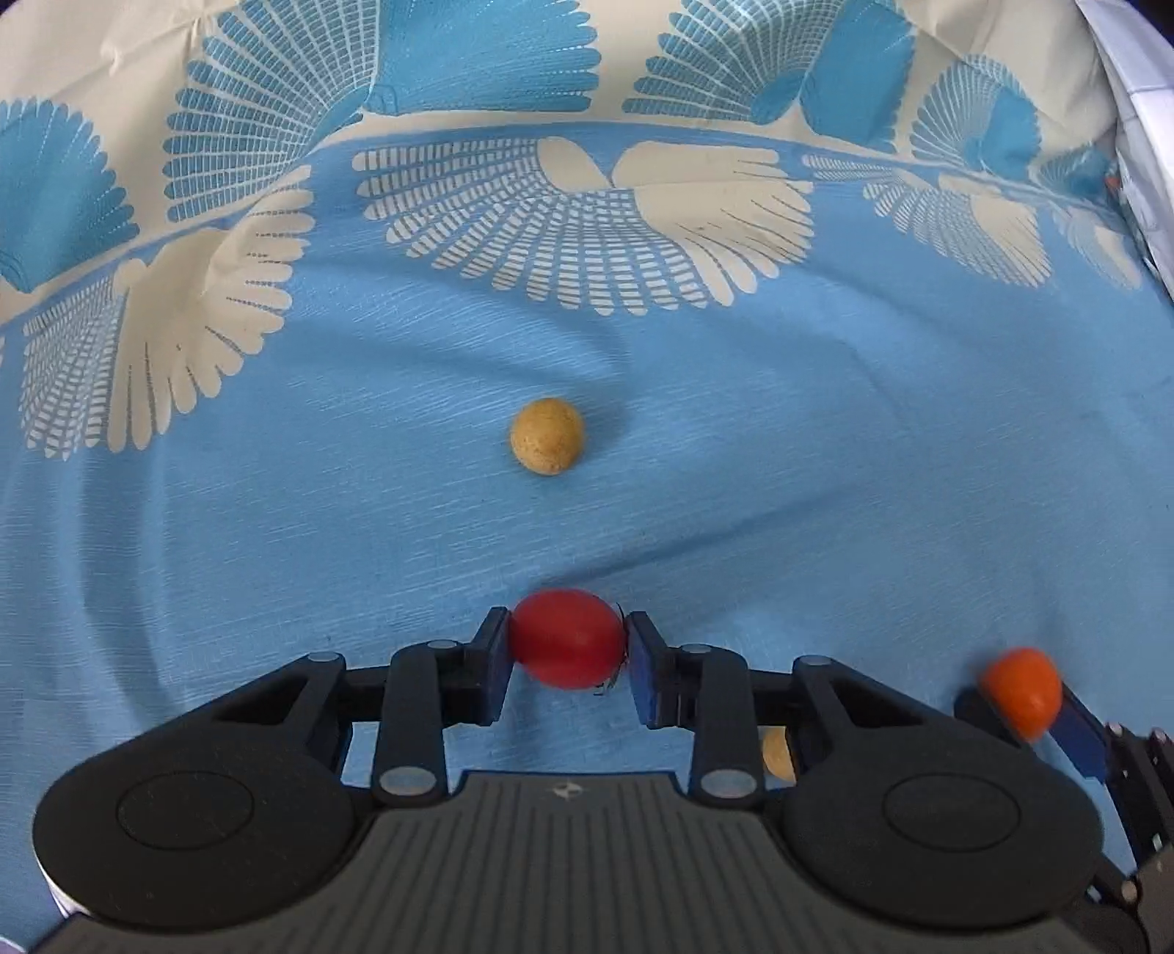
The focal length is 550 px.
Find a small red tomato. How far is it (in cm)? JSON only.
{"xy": [564, 634], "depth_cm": 13.1}
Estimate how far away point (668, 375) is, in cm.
21.2
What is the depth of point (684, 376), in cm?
21.2
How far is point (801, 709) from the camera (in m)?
0.083
